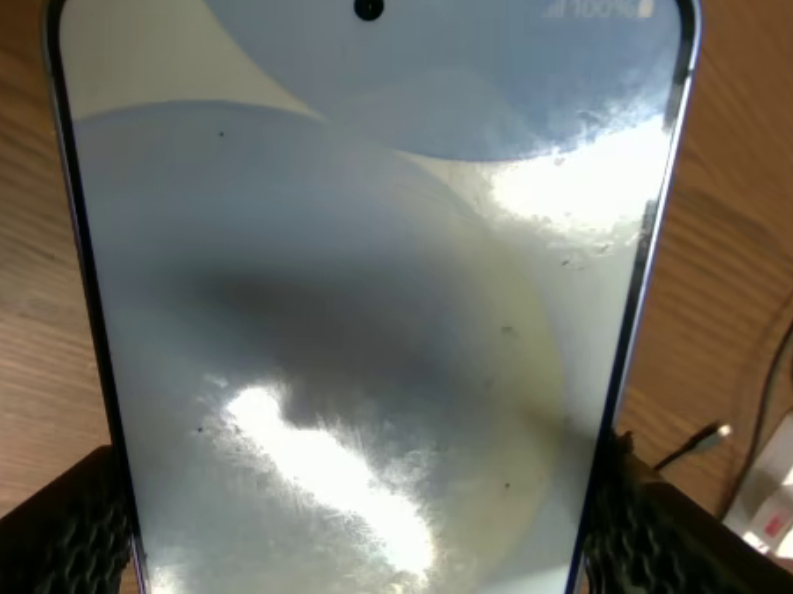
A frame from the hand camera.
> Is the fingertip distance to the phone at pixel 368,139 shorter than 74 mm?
yes
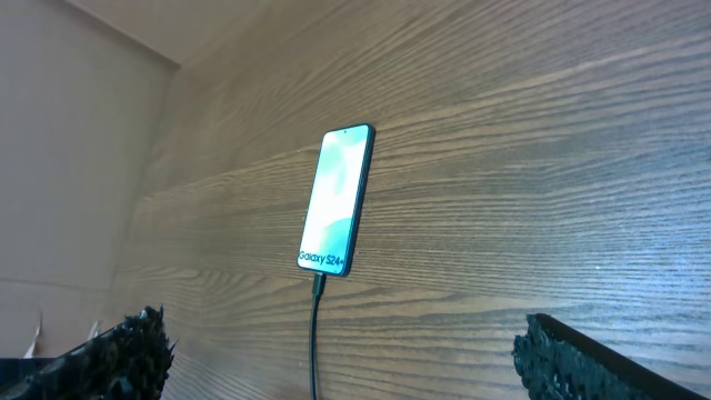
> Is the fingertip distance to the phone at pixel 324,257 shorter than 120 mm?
no
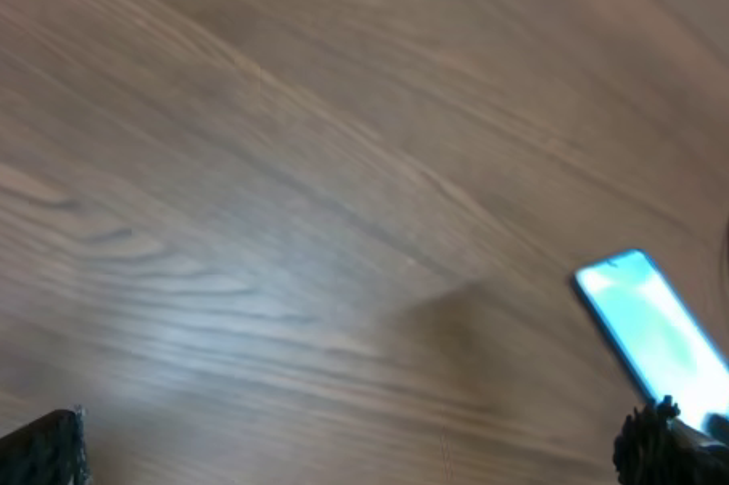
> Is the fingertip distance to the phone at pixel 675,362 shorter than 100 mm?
no
